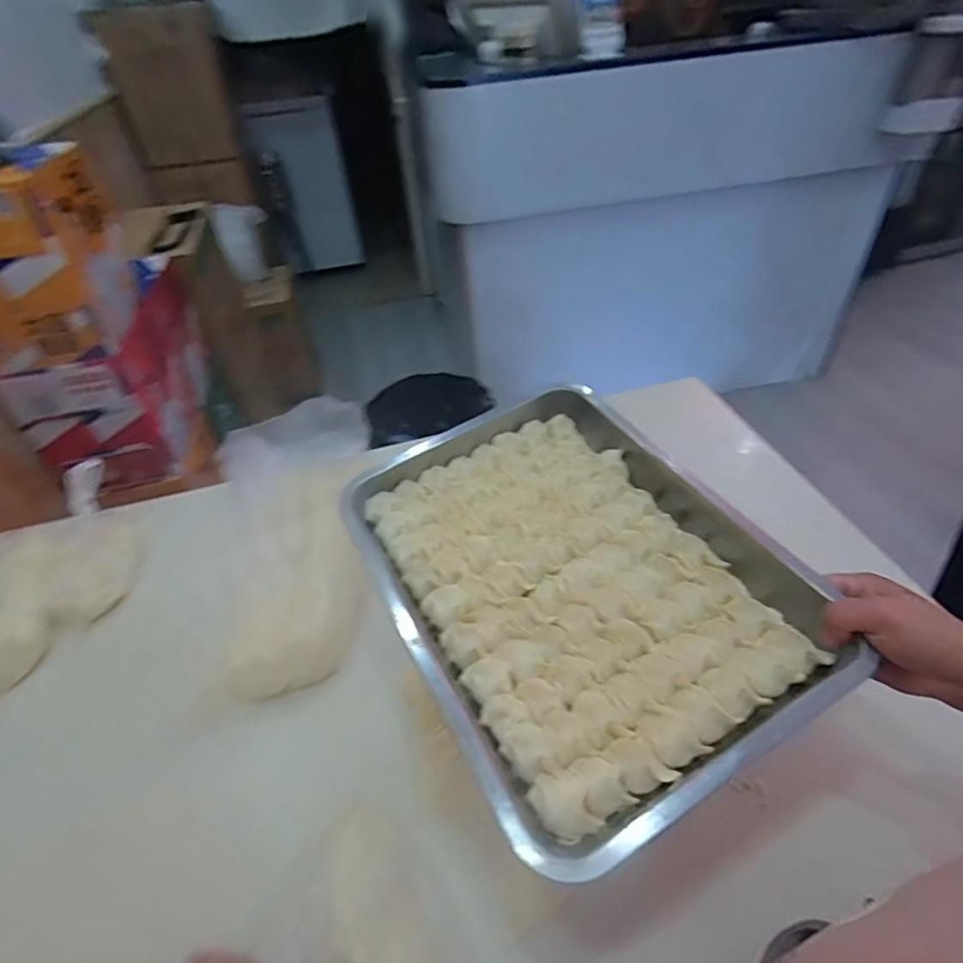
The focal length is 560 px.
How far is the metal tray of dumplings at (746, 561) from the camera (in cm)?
48.9
